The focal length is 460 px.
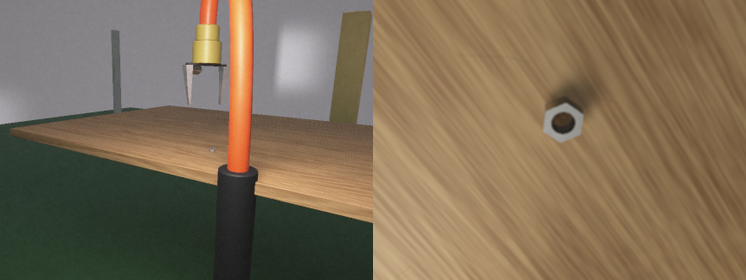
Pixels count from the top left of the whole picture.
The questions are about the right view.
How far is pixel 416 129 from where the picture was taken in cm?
24.1

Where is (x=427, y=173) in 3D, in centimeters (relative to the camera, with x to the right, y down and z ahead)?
(-7.4, 1.9, 25.4)

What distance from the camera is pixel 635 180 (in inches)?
10.44

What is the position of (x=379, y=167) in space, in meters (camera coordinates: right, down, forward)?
(-0.101, 0.016, 0.250)

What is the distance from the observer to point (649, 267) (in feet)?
0.964

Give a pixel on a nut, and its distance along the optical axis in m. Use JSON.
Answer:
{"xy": [566, 129], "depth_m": 0.242}

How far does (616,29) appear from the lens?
226 millimetres

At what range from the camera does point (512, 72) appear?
0.232 m

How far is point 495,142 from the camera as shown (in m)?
0.248

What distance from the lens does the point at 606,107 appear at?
0.800 ft

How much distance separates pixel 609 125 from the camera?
249 millimetres
